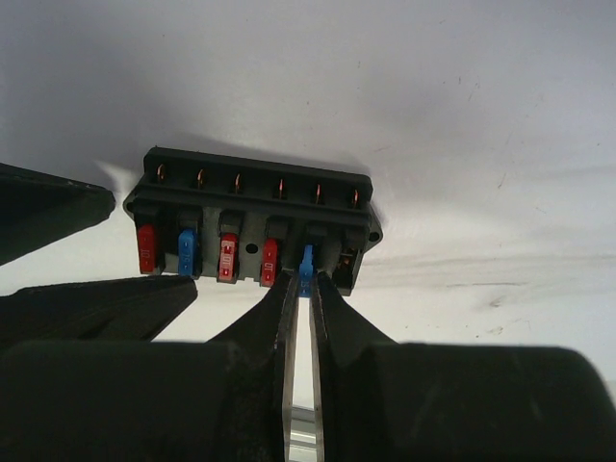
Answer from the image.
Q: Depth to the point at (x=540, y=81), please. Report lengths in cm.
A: 14.3 cm
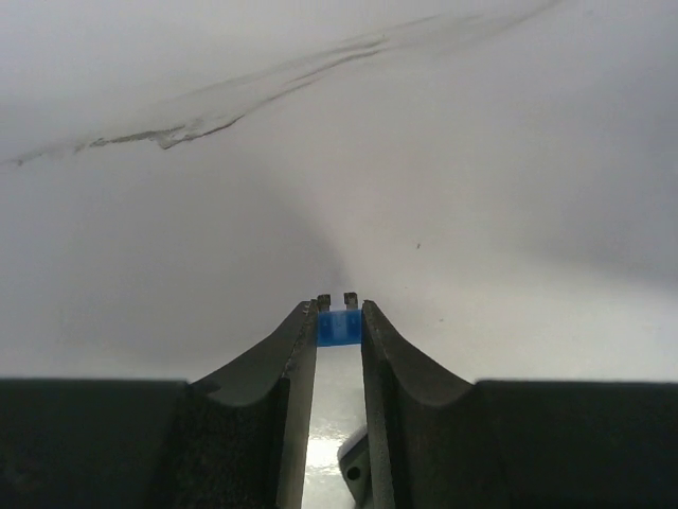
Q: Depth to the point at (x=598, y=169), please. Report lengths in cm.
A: 18.4 cm
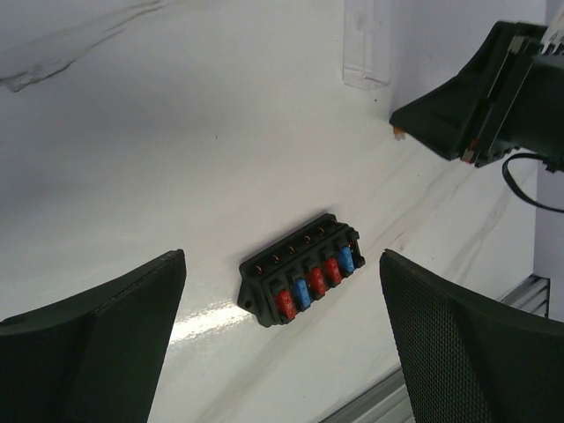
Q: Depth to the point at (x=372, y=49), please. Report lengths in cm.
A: 30.7 cm
